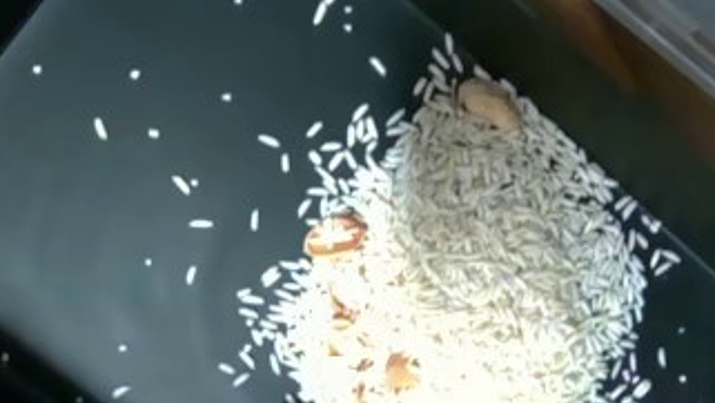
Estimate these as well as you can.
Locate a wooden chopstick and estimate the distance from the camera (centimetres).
Wooden chopstick not found
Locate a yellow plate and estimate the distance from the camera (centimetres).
Not in view
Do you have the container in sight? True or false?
True
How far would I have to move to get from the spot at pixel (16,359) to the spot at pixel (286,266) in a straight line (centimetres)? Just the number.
8.9
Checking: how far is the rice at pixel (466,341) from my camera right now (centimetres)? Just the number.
22.2
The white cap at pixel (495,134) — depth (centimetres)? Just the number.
Not visible
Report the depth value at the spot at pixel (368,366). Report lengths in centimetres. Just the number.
22.3
